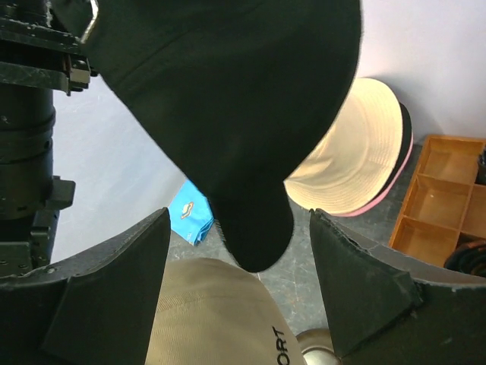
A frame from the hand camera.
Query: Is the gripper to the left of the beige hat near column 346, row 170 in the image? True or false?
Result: true
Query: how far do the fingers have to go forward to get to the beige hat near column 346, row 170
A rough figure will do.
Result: 23 cm along the approach axis.
